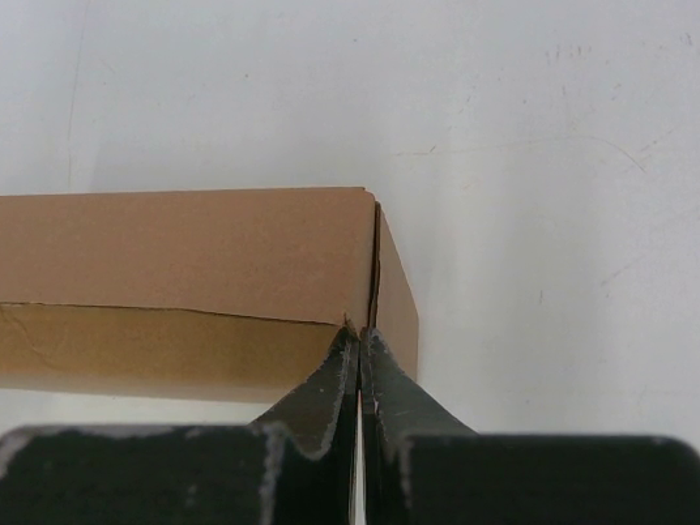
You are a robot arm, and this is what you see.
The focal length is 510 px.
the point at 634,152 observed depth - 335 mm
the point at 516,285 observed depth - 327 mm
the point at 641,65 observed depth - 350 mm
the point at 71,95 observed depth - 448 mm
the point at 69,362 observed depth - 172 mm
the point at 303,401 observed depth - 91 mm
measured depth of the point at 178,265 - 163 mm
